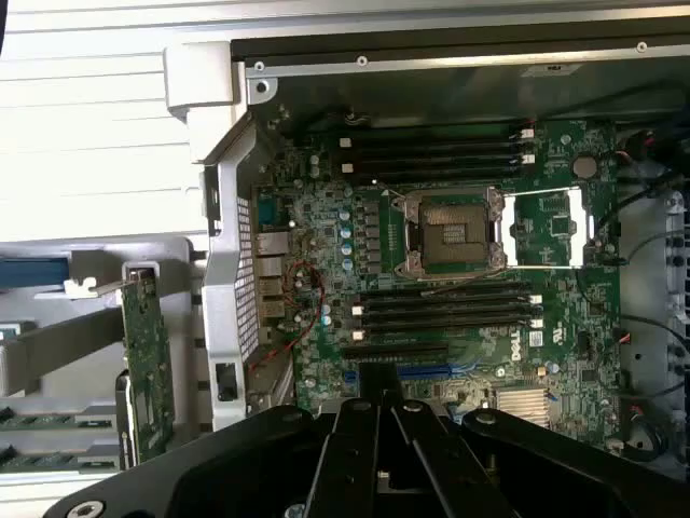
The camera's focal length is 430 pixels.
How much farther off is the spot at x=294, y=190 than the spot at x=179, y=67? about 152mm
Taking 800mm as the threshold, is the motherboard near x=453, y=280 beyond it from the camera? no
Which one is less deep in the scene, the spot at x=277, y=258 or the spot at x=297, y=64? the spot at x=297, y=64
